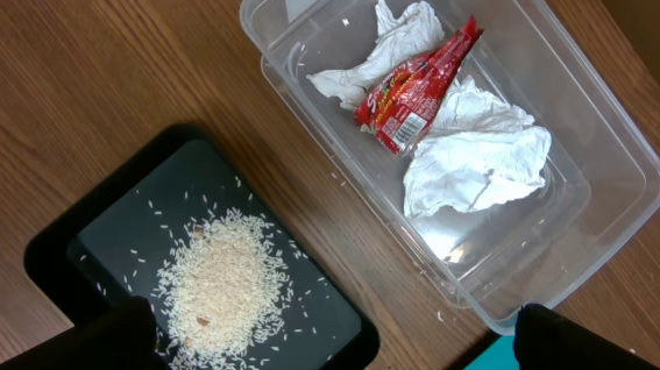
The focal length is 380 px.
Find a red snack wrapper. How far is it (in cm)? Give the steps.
Position in the image: (398, 109)
Opposite edges: (376, 135), (476, 25)
Span in pixels = sqrt((476 - 376)**2 + (135 - 25)**2) = 149 px
Real span ~ 12.5 cm
Distance = focal length * real span / span in pixels = 380 * 12.5 / 149 = 31.9 cm
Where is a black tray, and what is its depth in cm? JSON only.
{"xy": [80, 257], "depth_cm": 34.4}
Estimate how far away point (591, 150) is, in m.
0.339
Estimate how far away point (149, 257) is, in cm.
34.9
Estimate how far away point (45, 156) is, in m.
0.342
